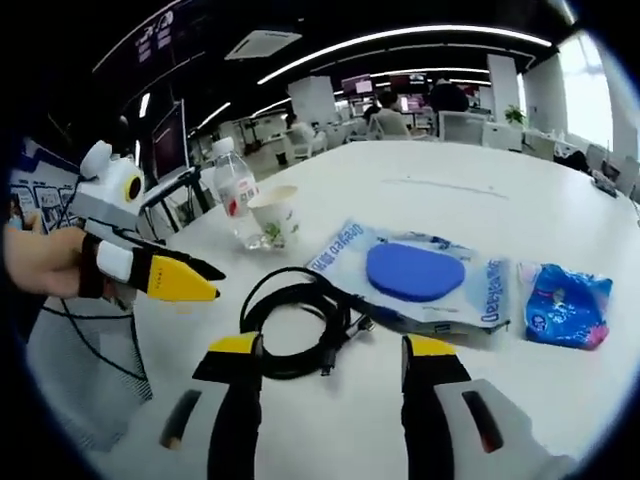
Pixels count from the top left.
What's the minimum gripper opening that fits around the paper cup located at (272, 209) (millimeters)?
Somewhere near 53 millimeters.
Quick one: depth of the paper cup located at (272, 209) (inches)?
Maybe 9.7 inches.
